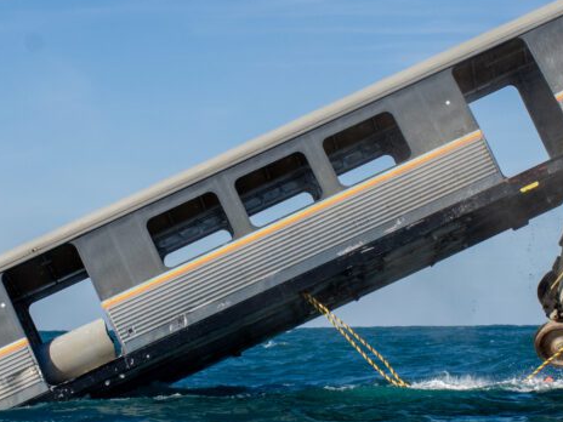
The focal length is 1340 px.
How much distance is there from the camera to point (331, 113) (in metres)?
19.4

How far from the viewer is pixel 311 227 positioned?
19.6 metres

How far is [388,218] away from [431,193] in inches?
28.1

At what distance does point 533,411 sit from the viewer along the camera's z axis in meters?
19.0

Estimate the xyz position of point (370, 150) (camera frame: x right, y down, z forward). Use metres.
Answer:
(1.38, -0.92, 20.89)

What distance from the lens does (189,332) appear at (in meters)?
19.7

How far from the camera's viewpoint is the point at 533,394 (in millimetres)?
21453

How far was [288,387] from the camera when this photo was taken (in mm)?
25285

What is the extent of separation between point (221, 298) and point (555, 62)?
589 centimetres

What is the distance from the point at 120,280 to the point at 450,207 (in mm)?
4961

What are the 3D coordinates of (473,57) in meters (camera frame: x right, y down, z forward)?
(2.77, -2.20, 19.56)

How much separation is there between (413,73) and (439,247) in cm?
337

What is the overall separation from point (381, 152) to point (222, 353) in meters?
4.80

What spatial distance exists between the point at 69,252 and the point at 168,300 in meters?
2.24

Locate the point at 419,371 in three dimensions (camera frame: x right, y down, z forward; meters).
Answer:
(3.34, 3.91, 32.34)

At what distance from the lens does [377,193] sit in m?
19.5

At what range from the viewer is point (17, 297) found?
68.4ft

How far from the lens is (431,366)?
34.6m
